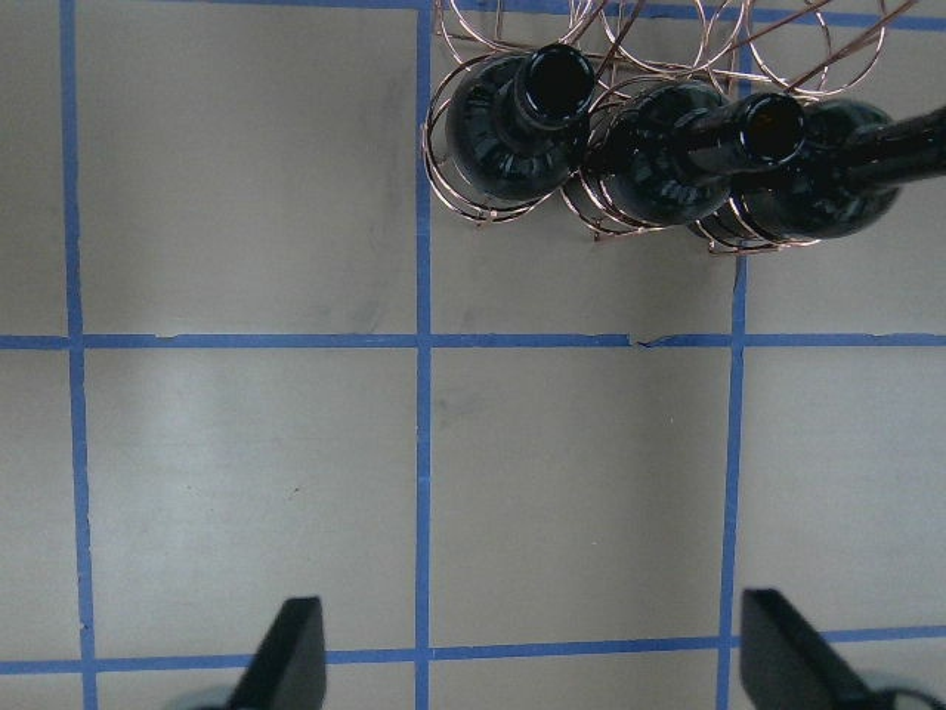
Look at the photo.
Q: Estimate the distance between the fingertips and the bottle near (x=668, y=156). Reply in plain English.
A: Straight-line range from the fingertips to the bottle near (x=668, y=156): 23.6 cm.
